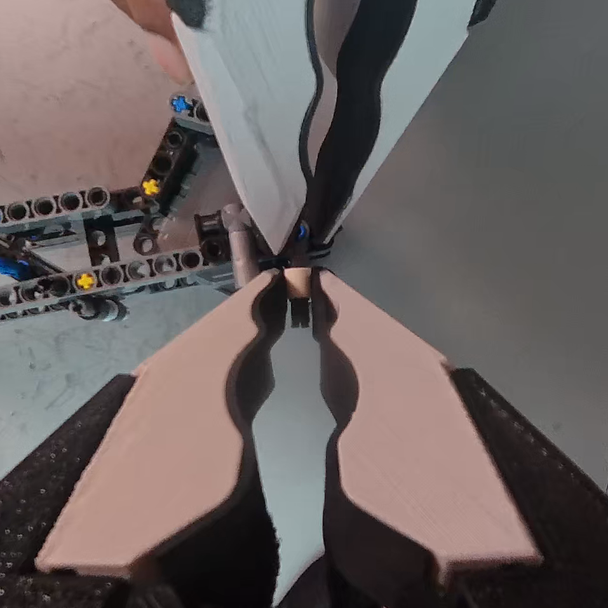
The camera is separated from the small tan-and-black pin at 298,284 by 6 inches.
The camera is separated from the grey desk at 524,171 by 7 inches.
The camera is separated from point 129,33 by 8 inches.
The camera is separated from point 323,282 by 5 inches.
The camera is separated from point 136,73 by 8 inches.
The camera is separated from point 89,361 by 9 inches.
